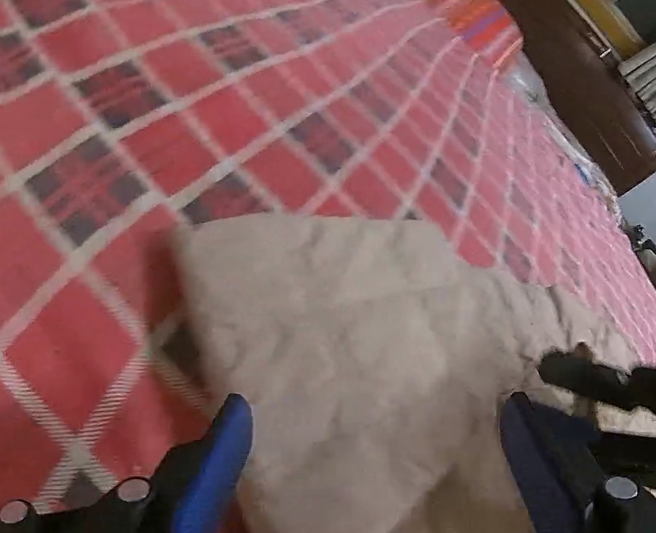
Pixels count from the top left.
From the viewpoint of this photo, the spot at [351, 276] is 0.207 m away.
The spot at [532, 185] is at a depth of 0.498 m.
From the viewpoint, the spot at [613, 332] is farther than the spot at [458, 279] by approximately 0.154 m.
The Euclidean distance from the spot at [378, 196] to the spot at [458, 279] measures 0.074 m.
